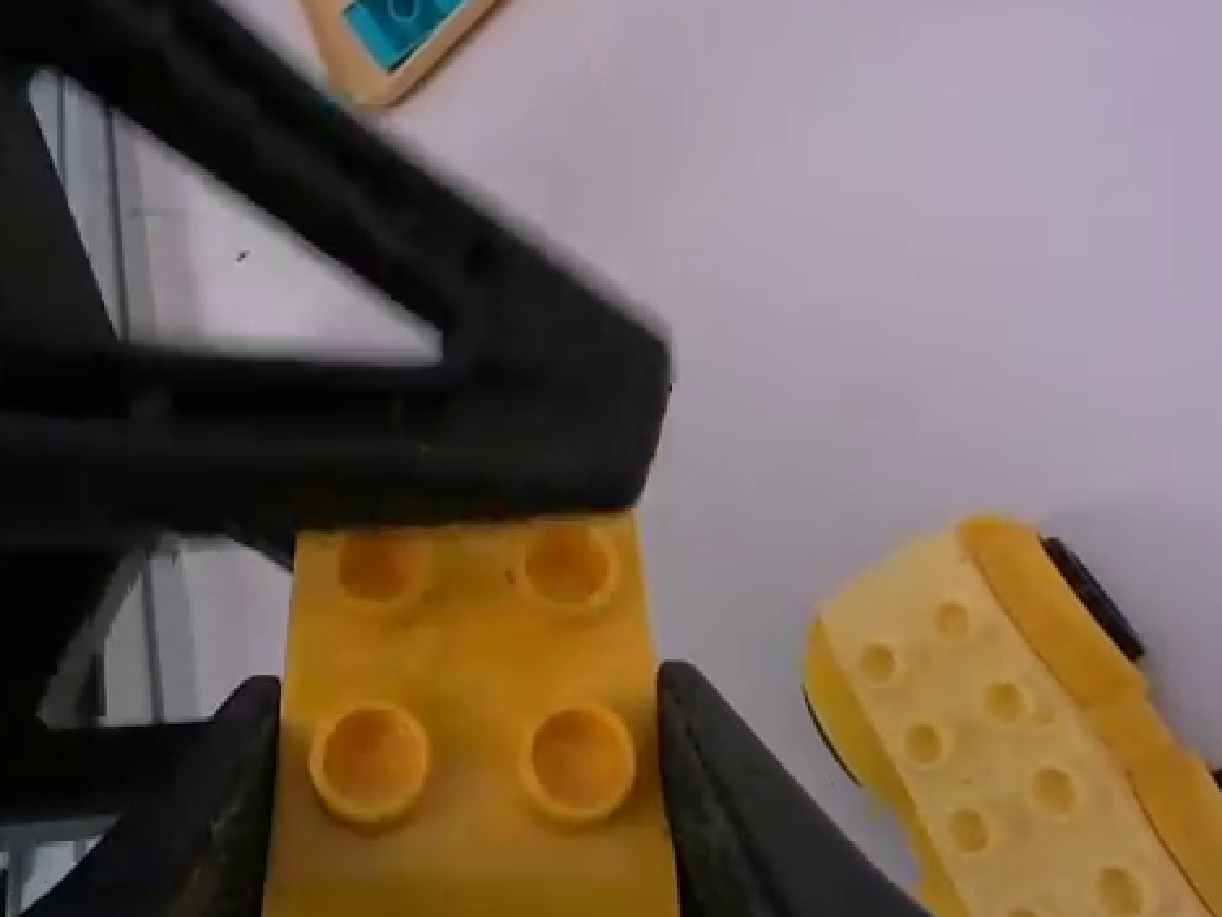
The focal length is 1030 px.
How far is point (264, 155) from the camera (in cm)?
8.0
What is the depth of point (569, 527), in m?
0.10
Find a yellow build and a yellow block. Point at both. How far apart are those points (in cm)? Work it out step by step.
Yellow build: pixel (1079, 842), depth ≈ 16.4 cm
Yellow block: pixel (467, 808), depth ≈ 8.1 cm
Gap in the image plane ≈ 10.9 cm
Depth gap = 16.4 - 8.1 = 8.3 cm
Distance = √(gap in the image plane² + depth gap²) = √(10.9² + 8.3²) = 13.7 cm
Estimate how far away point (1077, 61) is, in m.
0.26
